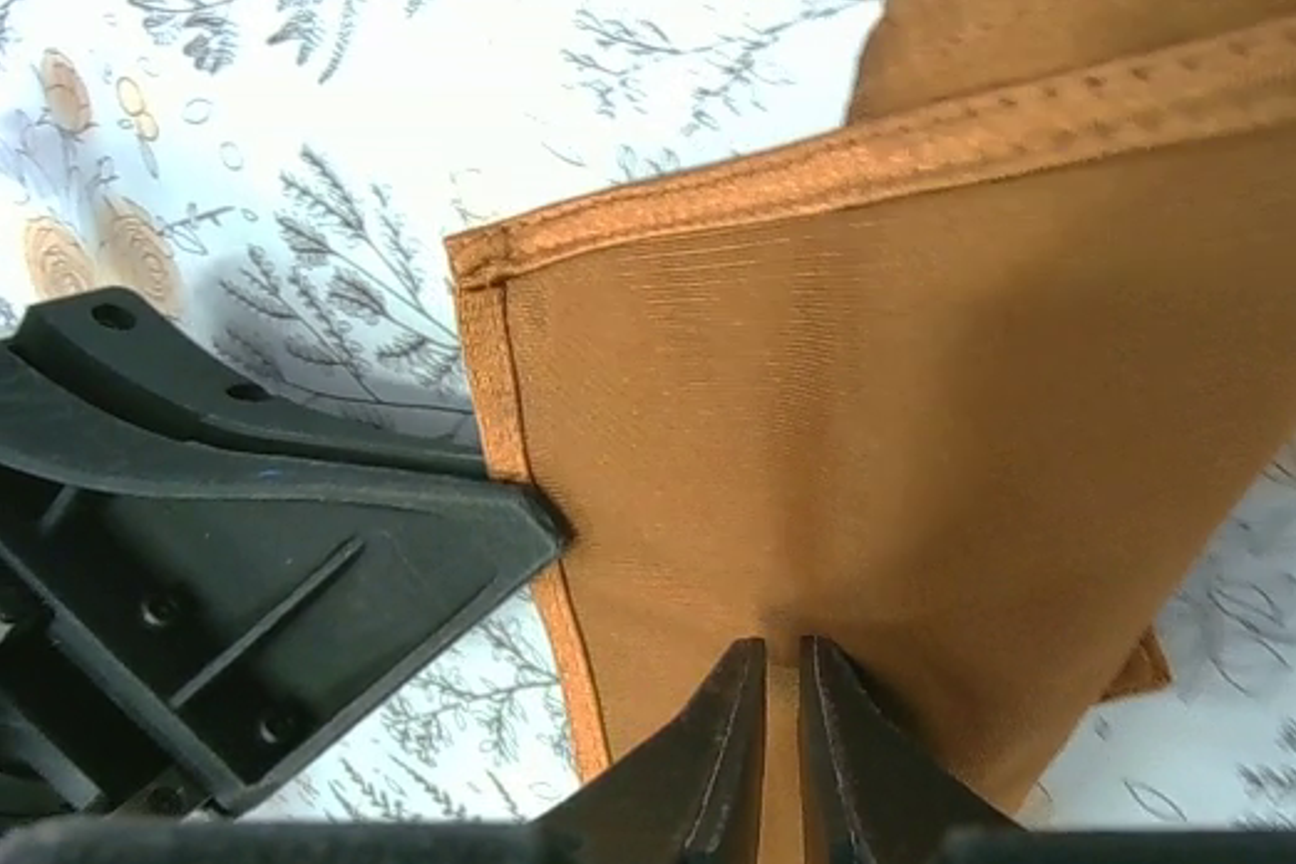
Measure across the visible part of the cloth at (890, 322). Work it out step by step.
True size ≈ 8.6 cm
Edges: (689, 175), (1198, 547)
Apparent size = sqrt((1198 - 689)^2 + (547 - 175)^2) = 630 px
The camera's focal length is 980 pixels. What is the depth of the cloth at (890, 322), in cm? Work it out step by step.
Distance from the camera = focal length * true size / apparent size = 980 * 8.6 / 630 = 13.4 cm
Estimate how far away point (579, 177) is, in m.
0.16
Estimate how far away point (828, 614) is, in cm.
15.3
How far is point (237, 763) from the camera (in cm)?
17.6
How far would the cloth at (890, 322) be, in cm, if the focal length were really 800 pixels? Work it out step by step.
Distance from the camera = focal length * true size / apparent size = 800 * 8.6 / 630 = 10.9 cm
